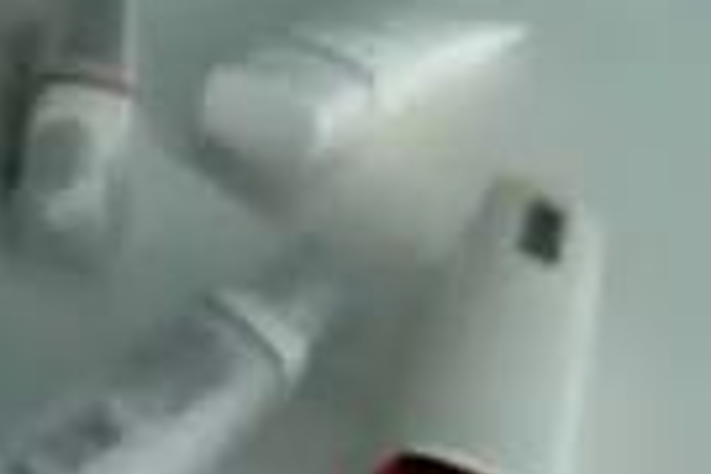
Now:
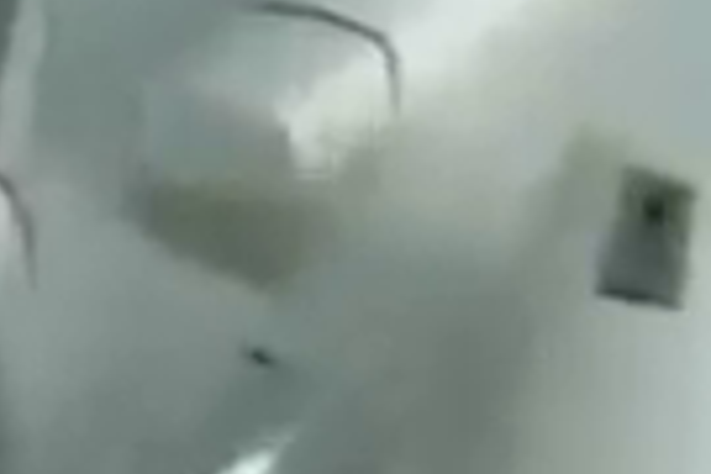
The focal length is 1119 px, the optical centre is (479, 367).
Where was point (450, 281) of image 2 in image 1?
[387, 245]
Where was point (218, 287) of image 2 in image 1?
[242, 211]
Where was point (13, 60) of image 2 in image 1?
[127, 21]
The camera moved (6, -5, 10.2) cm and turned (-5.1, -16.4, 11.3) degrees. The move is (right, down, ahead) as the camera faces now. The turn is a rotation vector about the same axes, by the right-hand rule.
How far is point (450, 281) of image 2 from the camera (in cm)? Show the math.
In image 1: (387, 245)
Lens distortion: small
Corrected for the turn = (387, 245) rotated by (5.1, 16.4, -11.3) degrees = (677, 129)
Disparity in x = 677 - 450 = 227 px
Pixels from centre = 677 - 479 = 198 px
Depth = (focal length · move right - pixels from centre · move ahead) / disparity = (1119 · 6 - 198 · 10.2) / 227 = (6714 - 2019.6) / 227 = 4694.4 / 227 = 20.7 cm
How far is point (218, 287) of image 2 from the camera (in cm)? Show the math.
In image 1: (242, 211)
Lens distortion: small
Corrected for the turn = (242, 211) rotated by (5.1, 16.4, -11.3) degrees = (527, 131)
Disparity in x = 527 - 218 = 309 px
Pixels from centre = 527 - 479 = 48 px
Depth = (focal length · move right - pixels from centre · move ahead) / disparity = (1119 · 6 - 48 · 10.2) / 309 = (6714 - 489.6) / 309 = 6224.4 / 309 = 20.1 cm
